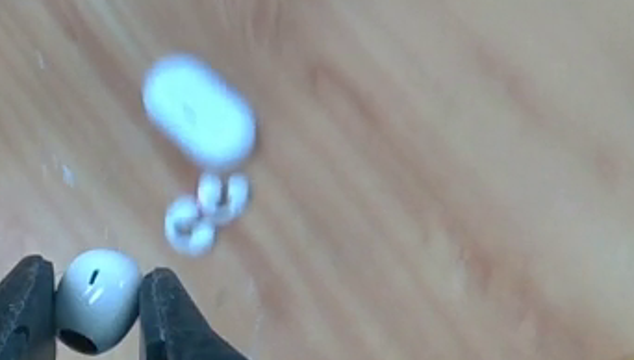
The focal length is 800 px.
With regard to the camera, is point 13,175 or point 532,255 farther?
point 532,255

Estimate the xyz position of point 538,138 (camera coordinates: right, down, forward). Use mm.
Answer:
(117, -23, 476)

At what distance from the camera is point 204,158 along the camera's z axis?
1.387 feet

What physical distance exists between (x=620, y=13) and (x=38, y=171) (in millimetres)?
341

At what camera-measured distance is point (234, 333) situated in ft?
1.39

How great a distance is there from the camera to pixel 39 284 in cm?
12.8

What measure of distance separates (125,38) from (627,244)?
295mm

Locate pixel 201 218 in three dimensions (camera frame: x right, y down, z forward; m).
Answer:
(-0.063, 0.020, 0.425)

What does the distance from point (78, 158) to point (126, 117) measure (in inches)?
1.40

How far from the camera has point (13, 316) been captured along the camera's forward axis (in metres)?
0.11

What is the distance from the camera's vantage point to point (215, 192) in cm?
42.6

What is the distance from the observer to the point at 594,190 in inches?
18.72

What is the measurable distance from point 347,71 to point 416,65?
39 millimetres

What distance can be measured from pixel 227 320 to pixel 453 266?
0.408 ft

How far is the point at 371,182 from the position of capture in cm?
45.4

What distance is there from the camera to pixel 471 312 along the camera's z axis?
449mm

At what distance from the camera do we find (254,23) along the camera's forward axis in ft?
1.51

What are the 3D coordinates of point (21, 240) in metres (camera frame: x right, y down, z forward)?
(-0.160, 0.033, 0.410)

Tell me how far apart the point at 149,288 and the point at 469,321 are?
0.34 m
